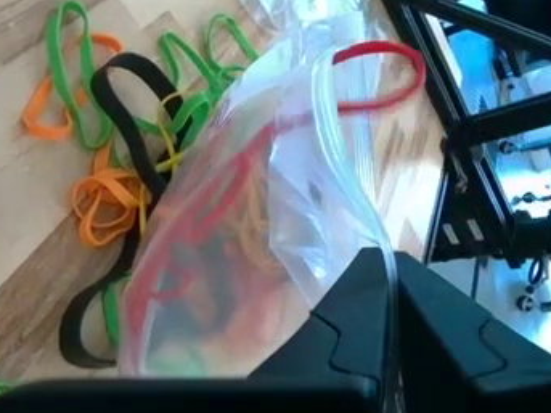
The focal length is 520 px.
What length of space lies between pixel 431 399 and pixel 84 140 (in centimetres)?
24.6

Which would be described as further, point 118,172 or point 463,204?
point 463,204

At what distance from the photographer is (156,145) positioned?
30.5cm

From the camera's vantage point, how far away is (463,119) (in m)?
0.721

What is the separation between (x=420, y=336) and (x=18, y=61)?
0.825ft

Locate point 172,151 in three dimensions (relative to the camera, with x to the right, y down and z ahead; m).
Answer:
(-0.056, -0.030, 0.297)

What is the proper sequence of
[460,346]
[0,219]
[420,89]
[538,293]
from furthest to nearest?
[538,293], [420,89], [0,219], [460,346]

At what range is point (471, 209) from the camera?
796 millimetres

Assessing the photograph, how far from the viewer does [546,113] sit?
64.2 cm

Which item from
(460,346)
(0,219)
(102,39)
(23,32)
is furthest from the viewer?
(102,39)

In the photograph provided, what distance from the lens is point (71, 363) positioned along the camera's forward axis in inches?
10.01

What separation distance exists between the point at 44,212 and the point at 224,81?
16.0 centimetres

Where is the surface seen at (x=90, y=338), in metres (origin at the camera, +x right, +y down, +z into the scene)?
(-0.087, 0.063, 0.264)

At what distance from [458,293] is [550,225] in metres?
0.823

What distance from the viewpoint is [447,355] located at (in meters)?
0.063

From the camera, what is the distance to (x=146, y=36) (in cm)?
32.7

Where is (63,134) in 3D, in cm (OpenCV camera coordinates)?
(-10.3, -3.6, 27.0)

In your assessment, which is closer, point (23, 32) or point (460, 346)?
point (460, 346)

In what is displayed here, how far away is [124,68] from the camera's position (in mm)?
293

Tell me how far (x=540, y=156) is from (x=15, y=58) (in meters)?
3.910

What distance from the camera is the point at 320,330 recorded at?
2.76 inches

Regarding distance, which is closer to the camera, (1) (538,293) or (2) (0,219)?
(2) (0,219)

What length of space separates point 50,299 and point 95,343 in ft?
0.100
